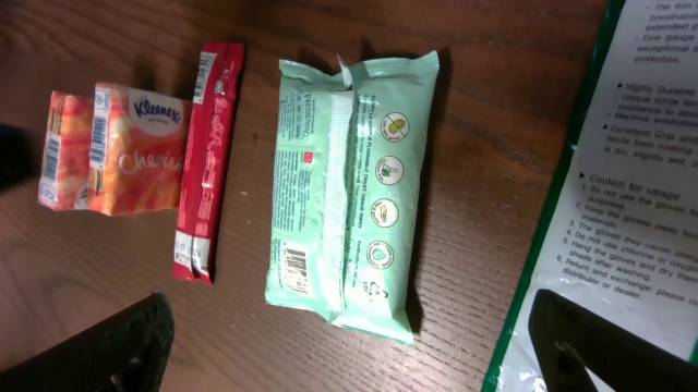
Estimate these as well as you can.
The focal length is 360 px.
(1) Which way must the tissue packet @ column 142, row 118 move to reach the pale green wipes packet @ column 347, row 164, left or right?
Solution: right
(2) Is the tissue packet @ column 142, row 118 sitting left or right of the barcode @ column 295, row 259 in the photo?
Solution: left
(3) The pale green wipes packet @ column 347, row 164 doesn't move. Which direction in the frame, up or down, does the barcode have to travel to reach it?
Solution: up
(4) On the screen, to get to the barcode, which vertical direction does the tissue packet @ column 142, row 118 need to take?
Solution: down
